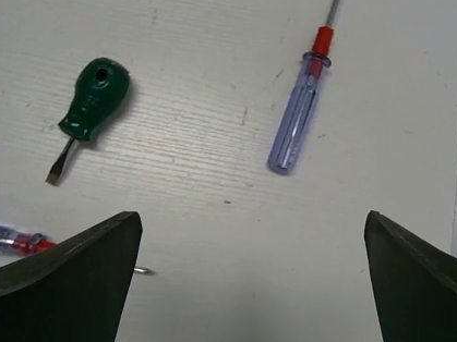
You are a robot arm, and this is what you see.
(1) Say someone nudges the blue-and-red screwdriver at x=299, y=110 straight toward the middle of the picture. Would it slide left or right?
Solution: left
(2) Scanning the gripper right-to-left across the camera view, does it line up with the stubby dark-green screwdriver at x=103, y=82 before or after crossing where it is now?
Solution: after
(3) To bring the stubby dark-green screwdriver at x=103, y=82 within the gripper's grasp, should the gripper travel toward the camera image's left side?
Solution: yes
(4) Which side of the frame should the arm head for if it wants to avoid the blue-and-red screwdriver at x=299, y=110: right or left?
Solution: left
